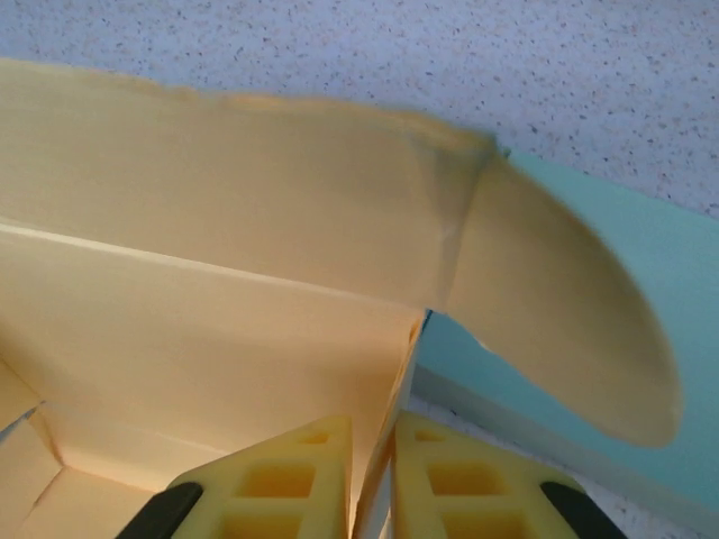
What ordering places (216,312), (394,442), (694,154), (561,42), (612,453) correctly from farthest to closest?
(561,42)
(694,154)
(612,453)
(216,312)
(394,442)

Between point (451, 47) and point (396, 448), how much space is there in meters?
0.263

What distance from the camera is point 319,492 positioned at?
0.201 ft

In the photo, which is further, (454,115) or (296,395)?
(454,115)

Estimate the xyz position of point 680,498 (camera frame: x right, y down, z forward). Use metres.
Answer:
(0.099, 0.069, 0.134)

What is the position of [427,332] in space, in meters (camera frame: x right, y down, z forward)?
(0.024, 0.021, 0.160)

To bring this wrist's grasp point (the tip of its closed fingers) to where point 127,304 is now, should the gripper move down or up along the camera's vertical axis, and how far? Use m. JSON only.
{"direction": "up", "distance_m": 0.027}

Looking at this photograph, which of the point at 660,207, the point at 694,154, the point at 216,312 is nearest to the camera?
the point at 216,312

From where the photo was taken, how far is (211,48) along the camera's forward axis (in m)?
0.286

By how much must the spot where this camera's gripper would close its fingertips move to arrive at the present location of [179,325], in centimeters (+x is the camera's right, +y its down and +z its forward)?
(-4.9, -2.1, 2.3)

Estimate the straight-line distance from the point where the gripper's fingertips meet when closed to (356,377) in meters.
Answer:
0.021

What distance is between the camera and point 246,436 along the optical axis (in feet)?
0.490

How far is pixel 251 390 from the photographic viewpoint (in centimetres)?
12.9

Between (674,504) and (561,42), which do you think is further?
(561,42)

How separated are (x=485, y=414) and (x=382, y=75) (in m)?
0.203

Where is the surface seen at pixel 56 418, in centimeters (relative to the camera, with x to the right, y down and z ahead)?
(-11.1, 5.3, 15.8)

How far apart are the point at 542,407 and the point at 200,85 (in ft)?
0.859

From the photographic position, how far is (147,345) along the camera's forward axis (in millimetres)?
125

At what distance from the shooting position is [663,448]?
0.138 metres

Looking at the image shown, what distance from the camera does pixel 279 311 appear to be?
103mm

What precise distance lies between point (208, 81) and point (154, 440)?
0.218 m

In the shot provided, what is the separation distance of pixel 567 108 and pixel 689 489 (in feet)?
0.638

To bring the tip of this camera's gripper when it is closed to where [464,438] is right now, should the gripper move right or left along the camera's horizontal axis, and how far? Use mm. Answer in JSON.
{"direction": "right", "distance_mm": 17}

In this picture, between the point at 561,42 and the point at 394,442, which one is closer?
the point at 394,442

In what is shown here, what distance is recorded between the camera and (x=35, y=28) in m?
0.309

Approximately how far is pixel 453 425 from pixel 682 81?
9.11 inches

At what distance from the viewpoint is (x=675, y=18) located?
0.264 meters
